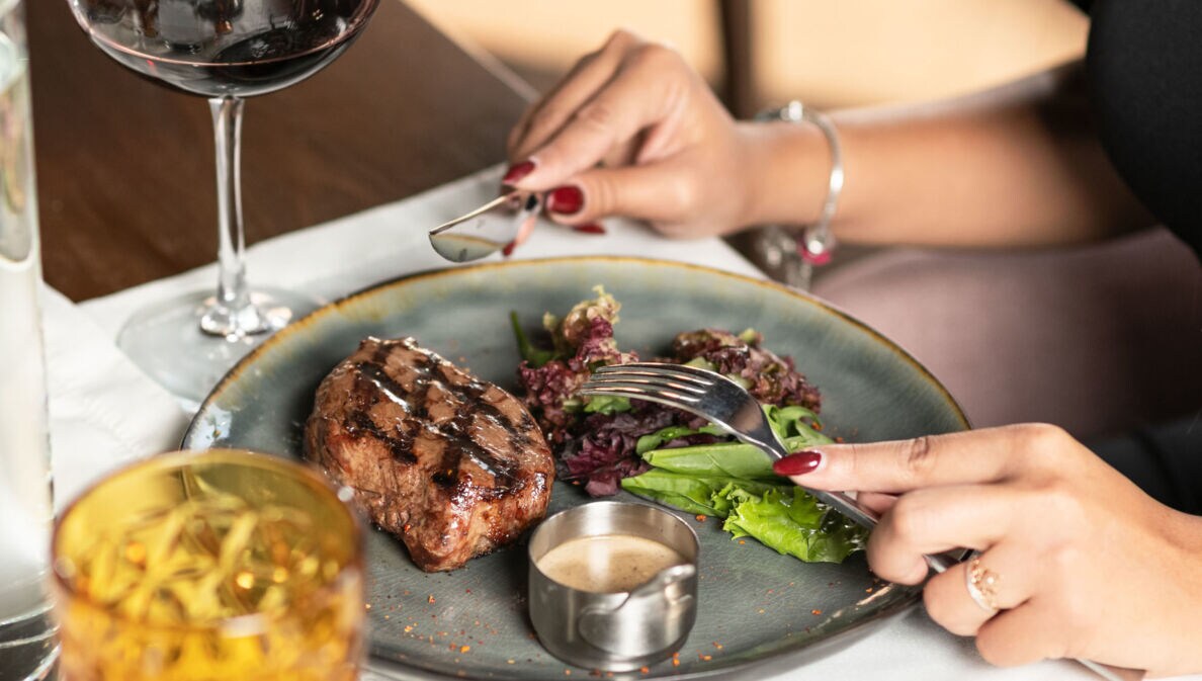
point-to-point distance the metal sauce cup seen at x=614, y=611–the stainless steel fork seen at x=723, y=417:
3.8 in.
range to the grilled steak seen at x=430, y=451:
25.1 in.
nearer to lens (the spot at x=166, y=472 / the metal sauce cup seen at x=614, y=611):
The spot at x=166, y=472.
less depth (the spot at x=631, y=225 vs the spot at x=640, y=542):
The spot at x=640, y=542.
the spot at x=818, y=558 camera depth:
24.8 in.
